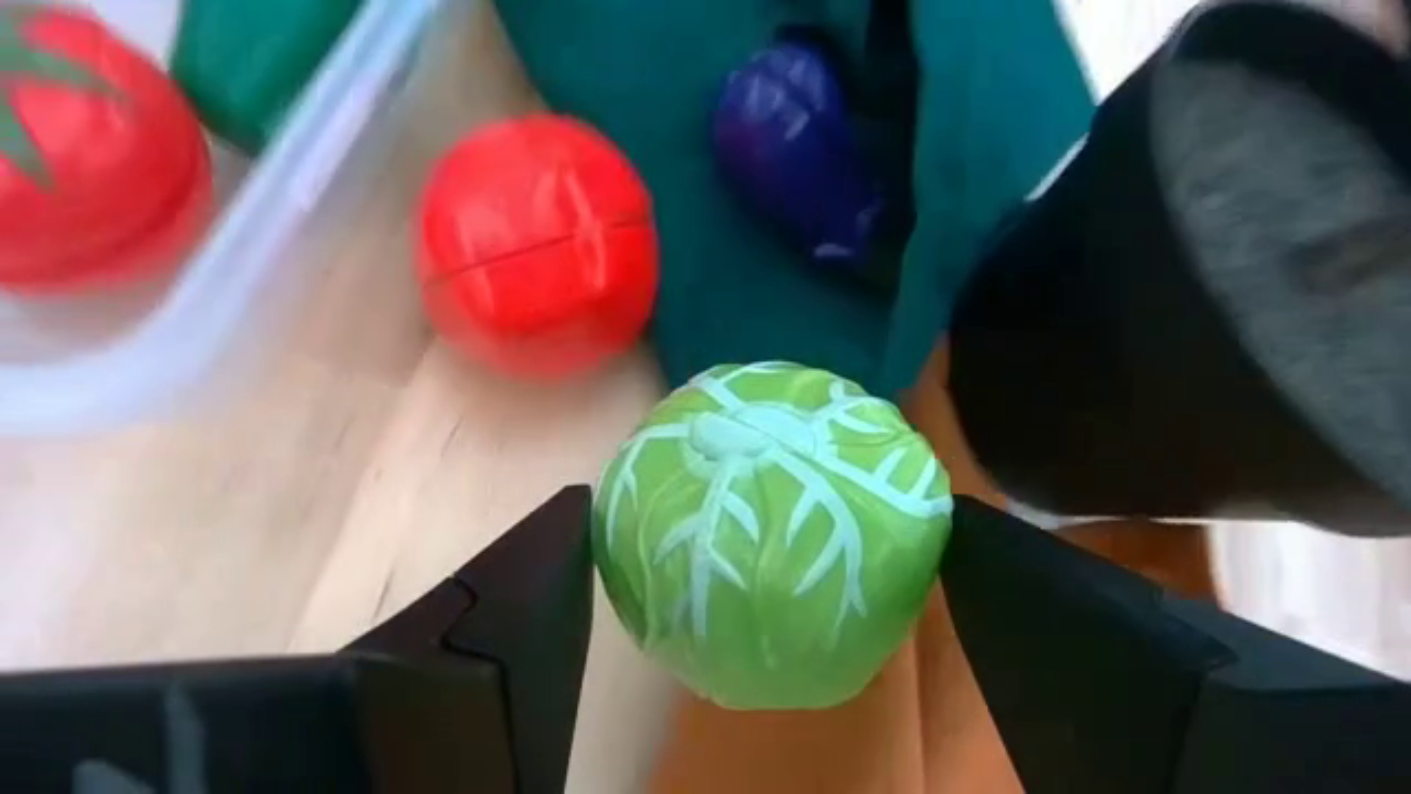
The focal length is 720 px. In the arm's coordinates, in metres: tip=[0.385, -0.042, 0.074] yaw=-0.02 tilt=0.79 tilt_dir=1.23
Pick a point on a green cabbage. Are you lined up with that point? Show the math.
Green cabbage: pixel (768, 530)
Going straight down, the gripper lands at: (771, 522)
Offset right in the image ~ -0.007 m
Offset up in the image ~ -0.004 m
Image right, in the arm's axes = (cos(yaw), sin(yaw)) = (cos(-0.02), sin(-0.02)) = (1.000, -0.020)
Image up, in the arm's axes = (-sin(yaw), cos(yaw)) = (0.020, 1.000)
Move = offset right * image right + offset up * image up = -0.007 * (1.000, -0.020) + (-0.004) * (0.020, 1.000) = (-0.007, -0.004) m
Goal = tip + move = (0.385, -0.042) + (-0.007, -0.004) = (0.378, -0.046) m
Distance to move = sqrt((-0.007)**2 + (-0.004)**2) = 0.008 m
Lined up (within 0.02 m)? 0.008 < 0.02, so yes
